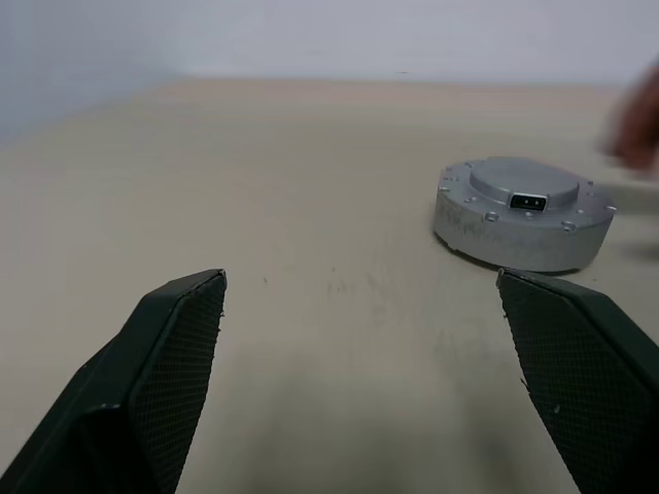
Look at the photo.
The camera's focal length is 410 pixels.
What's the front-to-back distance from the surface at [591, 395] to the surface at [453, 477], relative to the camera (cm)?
3.9
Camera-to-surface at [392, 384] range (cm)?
14.6
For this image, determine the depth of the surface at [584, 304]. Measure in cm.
7.3
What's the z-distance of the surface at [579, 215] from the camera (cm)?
19.8
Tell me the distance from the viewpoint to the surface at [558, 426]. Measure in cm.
7.7
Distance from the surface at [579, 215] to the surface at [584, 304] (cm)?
14.9
